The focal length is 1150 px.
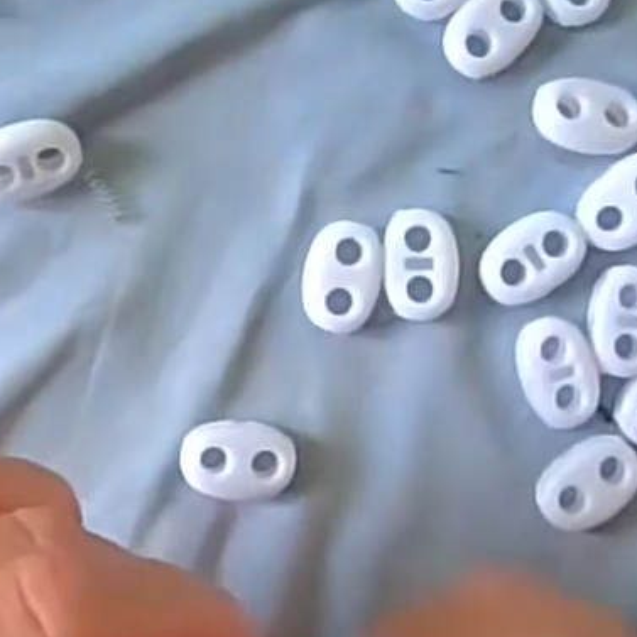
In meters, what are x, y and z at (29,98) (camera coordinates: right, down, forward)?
(-0.057, -0.043, 0.223)

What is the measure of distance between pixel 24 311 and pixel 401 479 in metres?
0.08

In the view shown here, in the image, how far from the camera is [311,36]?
23.1cm

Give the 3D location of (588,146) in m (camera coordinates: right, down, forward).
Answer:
(0.055, -0.035, 0.232)

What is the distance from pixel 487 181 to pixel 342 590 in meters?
0.09

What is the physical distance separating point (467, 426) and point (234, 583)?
57 mm

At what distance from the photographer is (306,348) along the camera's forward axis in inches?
9.24

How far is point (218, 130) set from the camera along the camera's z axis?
9.11 inches

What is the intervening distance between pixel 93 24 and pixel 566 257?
0.11 m

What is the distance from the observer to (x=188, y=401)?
0.23m

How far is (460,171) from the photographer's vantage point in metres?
0.23

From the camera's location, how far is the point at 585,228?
234 millimetres

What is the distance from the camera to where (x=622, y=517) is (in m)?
0.24

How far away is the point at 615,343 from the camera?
23.8 centimetres

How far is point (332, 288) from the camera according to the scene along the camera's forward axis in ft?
0.76

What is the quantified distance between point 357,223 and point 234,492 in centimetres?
5.8

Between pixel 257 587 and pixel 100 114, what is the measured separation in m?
0.10

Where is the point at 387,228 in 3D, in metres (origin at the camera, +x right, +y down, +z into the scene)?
(0.014, -0.018, 0.232)
